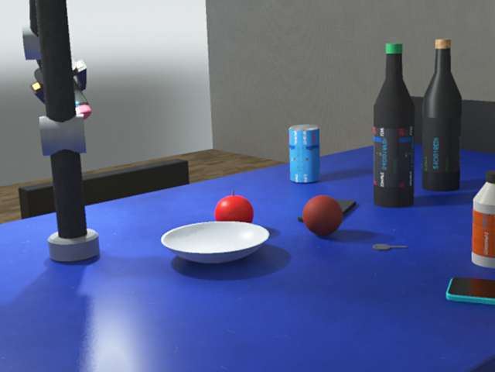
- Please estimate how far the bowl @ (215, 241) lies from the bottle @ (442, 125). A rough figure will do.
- 0.6 meters
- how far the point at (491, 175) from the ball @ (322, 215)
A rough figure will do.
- 0.3 meters
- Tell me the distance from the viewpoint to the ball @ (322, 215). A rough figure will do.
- 1.2 meters
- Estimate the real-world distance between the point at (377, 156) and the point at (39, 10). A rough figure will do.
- 0.7 meters
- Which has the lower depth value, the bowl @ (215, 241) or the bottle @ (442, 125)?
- the bowl
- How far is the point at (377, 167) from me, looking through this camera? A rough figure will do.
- 1.4 meters
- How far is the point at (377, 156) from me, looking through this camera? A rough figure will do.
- 1.4 meters
